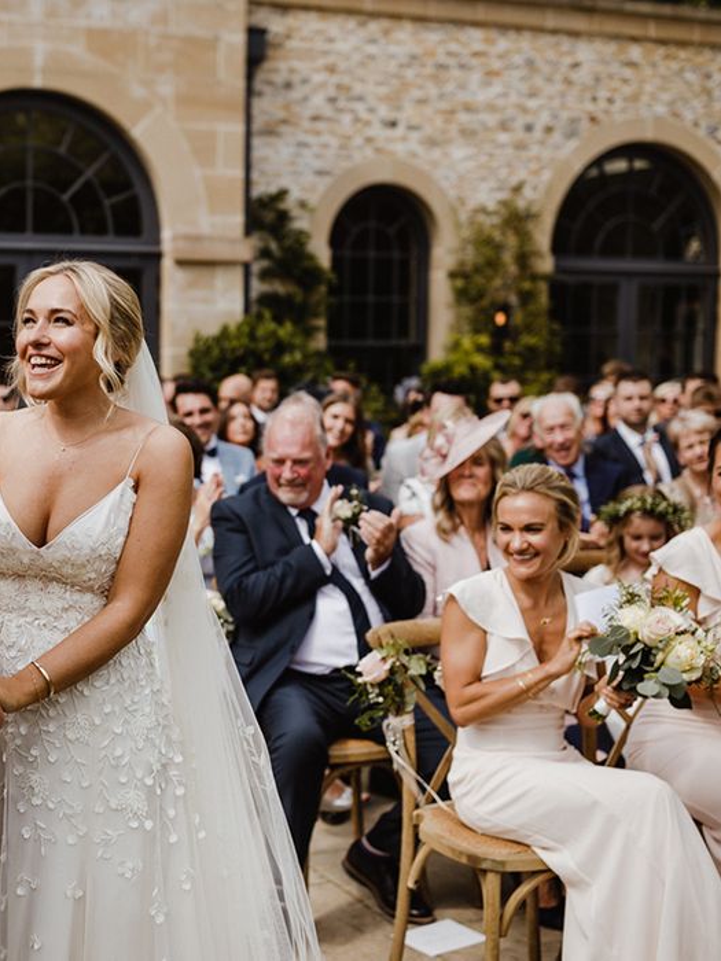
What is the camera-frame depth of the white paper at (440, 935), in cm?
405.9
